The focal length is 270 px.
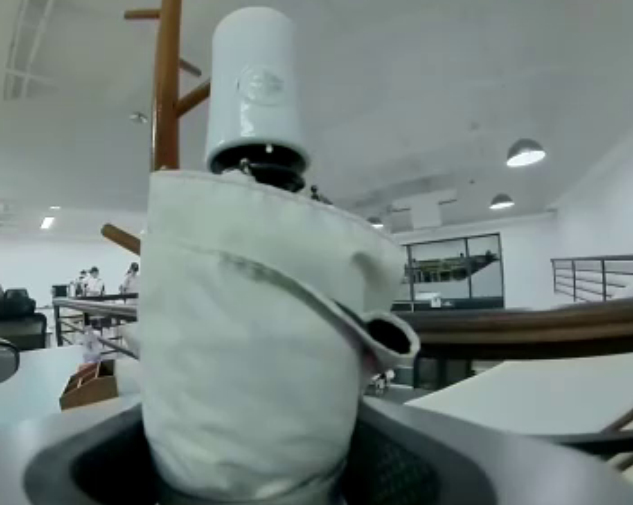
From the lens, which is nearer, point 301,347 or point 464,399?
point 301,347

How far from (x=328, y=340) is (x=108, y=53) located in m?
3.49

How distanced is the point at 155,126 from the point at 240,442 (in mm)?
323

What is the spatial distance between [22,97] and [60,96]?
50.1 centimetres

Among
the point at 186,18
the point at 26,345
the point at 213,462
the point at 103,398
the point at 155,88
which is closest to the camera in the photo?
the point at 213,462

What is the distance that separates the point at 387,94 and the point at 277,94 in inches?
159.22

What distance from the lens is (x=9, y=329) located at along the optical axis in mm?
1141

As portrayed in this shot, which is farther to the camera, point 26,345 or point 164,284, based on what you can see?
point 26,345

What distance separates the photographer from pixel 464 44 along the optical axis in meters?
2.57

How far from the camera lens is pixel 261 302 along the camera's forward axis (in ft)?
0.19

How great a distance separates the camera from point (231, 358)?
0.188 ft

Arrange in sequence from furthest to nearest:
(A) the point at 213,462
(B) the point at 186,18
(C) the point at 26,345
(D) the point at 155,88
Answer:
1. (B) the point at 186,18
2. (C) the point at 26,345
3. (D) the point at 155,88
4. (A) the point at 213,462

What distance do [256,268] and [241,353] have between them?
20 mm

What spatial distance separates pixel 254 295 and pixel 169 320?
0.02 metres

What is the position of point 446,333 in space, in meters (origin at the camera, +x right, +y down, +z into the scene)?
(0.215, 0.128, 0.429)

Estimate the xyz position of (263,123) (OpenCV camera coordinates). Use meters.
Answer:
(-0.015, -0.040, 0.079)

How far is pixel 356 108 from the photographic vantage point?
12.086ft

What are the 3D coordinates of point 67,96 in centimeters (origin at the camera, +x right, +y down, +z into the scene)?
(-287.0, -198.4, 214.2)

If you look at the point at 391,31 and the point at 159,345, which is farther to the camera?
the point at 391,31

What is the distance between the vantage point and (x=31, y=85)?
5.668ft

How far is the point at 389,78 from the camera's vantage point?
3.15 meters

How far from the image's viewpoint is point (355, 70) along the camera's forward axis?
9.953 ft

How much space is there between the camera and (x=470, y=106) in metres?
3.58
